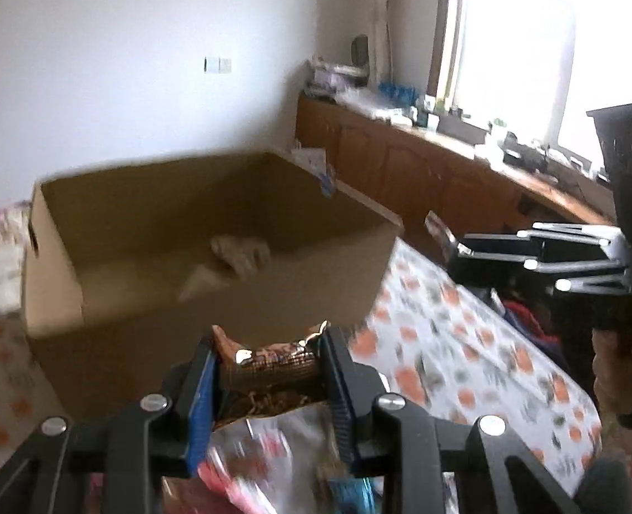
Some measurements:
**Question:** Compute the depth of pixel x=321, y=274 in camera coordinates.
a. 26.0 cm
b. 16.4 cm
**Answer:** a.

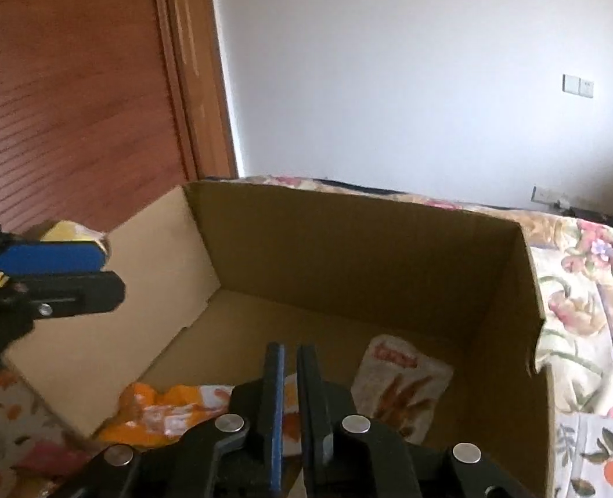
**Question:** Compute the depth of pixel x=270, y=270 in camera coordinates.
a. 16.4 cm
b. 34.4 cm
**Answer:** b.

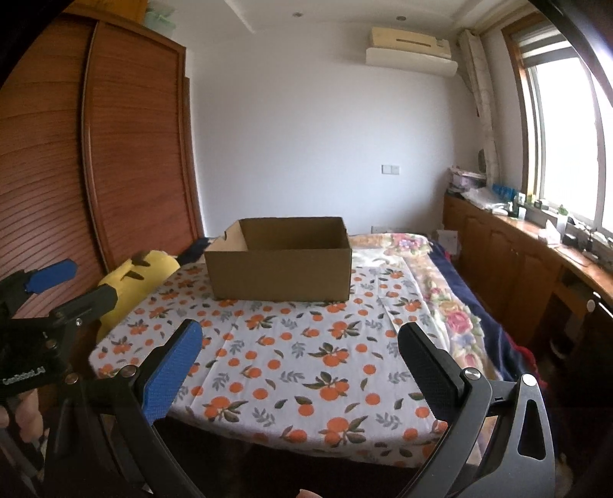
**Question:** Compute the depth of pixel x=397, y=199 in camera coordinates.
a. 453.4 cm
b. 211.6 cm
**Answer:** b.

